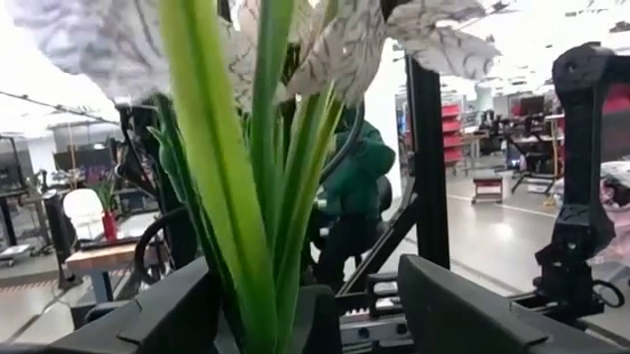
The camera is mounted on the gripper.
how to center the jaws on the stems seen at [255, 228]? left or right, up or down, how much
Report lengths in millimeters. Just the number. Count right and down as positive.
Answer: [-16, -20]
